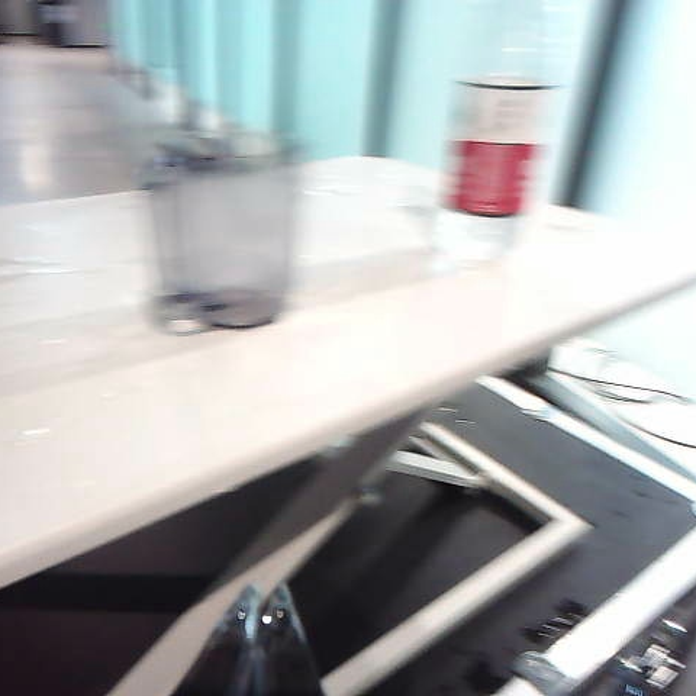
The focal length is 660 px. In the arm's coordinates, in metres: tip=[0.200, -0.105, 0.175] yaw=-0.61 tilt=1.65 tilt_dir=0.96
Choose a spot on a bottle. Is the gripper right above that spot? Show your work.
Bottle: pixel (500, 93)
Spot straight below the gripper: below the image
Gap right in the image ~ 0.125 m
Gap up in the image ~ 0.417 m
Image right, in the arm's axes = (cos(yaw), sin(yaw)) = (cos(-0.61), sin(-0.61)) = (0.820, -0.573)
Image up, in the arm's axes = (-sin(yaw), cos(yaw)) = (0.573, 0.820)
Move = gap right * image right + gap up * image up = 0.125 * (0.820, -0.573) + 0.417 * (0.573, 0.820) = (0.341, 0.270) m
Target = tip + move = (0.200, -0.105) + (0.341, 0.270) = (0.541, 0.165) m
Length of the move = sqrt(0.341**2 + 0.270**2) = 0.435 m
Lined up (within 0.02 m)? 0.435 >= 0.02, so no
